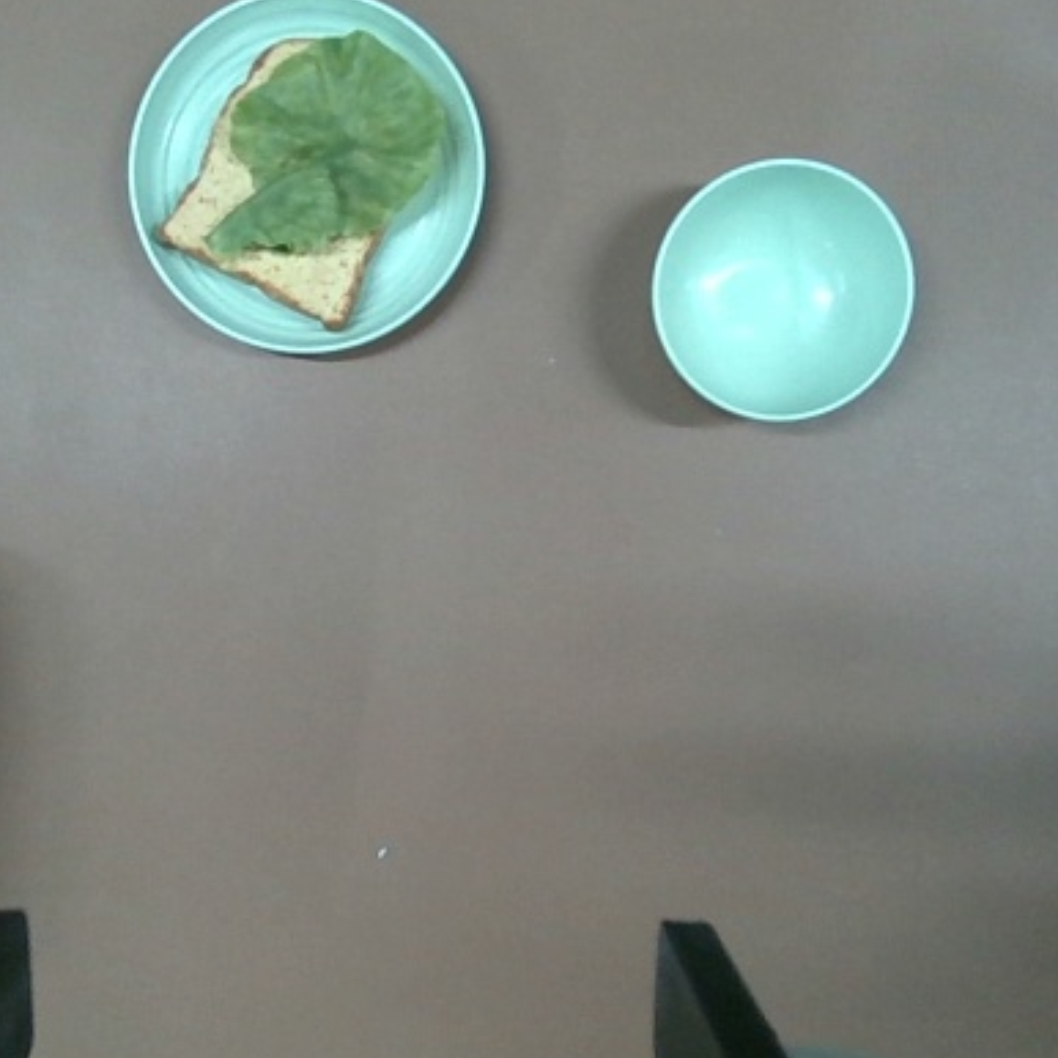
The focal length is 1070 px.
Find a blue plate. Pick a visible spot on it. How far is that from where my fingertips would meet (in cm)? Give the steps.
Where the fingertips would meet: at (344, 978), depth: about 16.4 cm
Blue plate: at (431, 237), depth: about 59.6 cm
Ahead = object depth - fingertip depth = 59.6 - 16.4 = 43.2 cm
Right of the fingertips: about 2.2 cm
Down from the fingertips: about -25.3 cm
Straight-line distance = sqrt(ahead^2 + right^2 + down^2) = sqrt(43.2^2 + 2.2^2 + (-25.3)^2) = 50.1 cm
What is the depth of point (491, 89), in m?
0.601
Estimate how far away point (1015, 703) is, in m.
0.619
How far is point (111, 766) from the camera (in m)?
0.646
